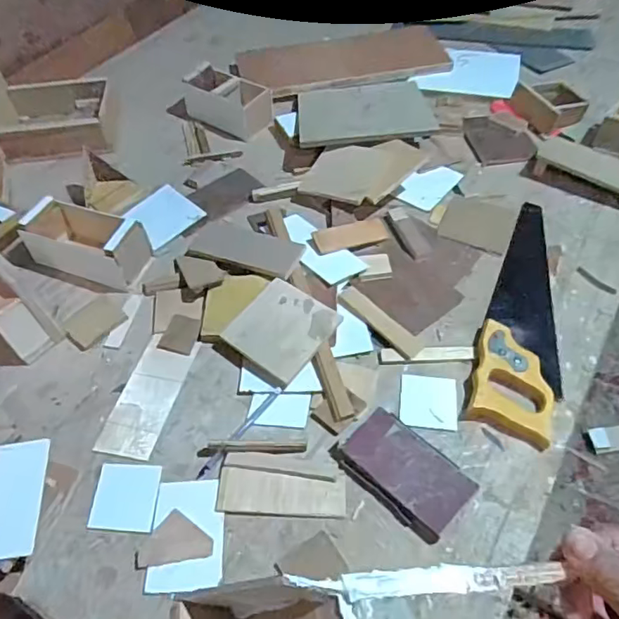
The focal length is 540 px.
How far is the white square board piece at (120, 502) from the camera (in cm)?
59.8
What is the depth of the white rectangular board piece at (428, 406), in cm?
65.3
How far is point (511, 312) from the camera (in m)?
0.71
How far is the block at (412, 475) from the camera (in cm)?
58.9
